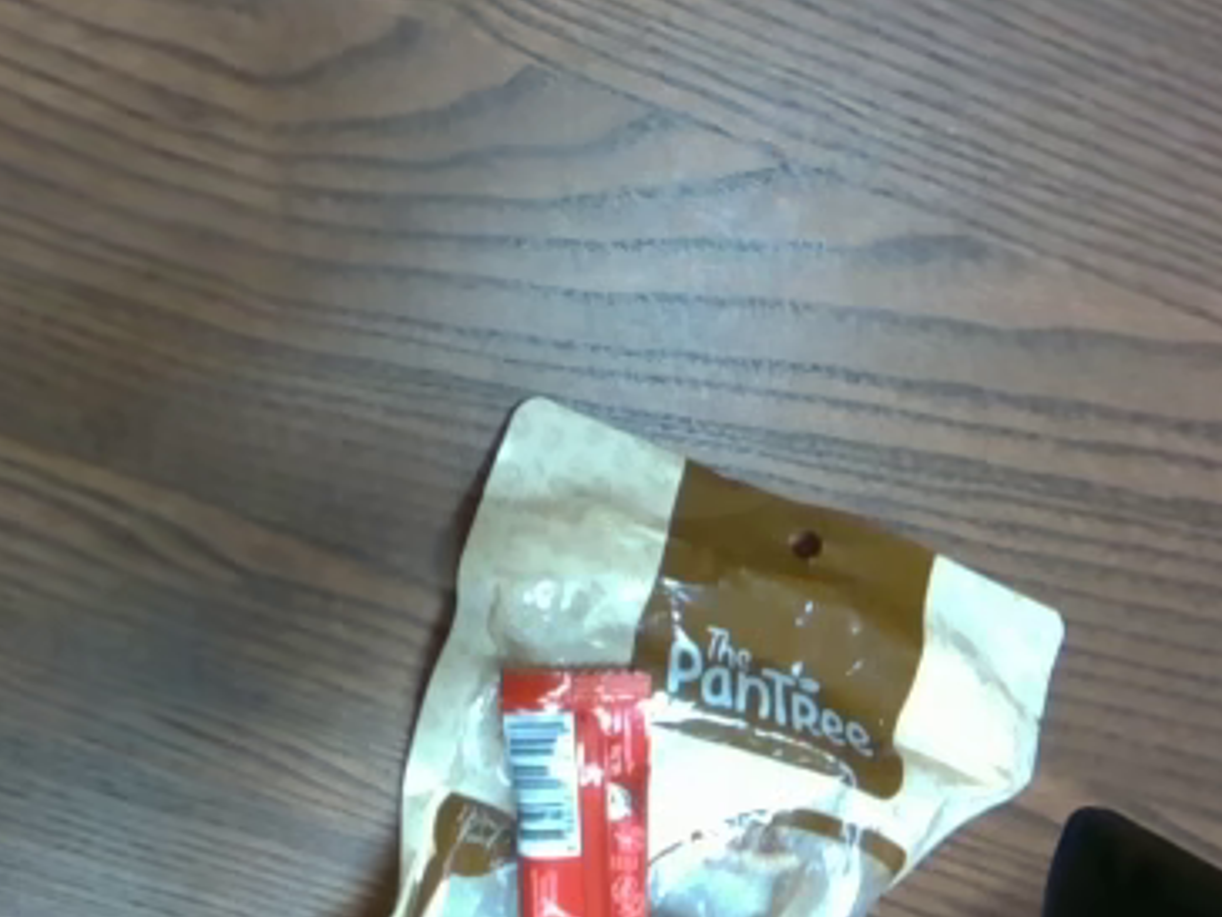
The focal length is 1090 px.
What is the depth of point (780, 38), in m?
0.25
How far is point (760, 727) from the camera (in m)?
0.25
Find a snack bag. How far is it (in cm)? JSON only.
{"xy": [840, 660], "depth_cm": 25.7}
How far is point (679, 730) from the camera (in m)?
0.25
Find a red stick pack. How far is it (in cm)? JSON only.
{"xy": [572, 710], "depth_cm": 24.4}
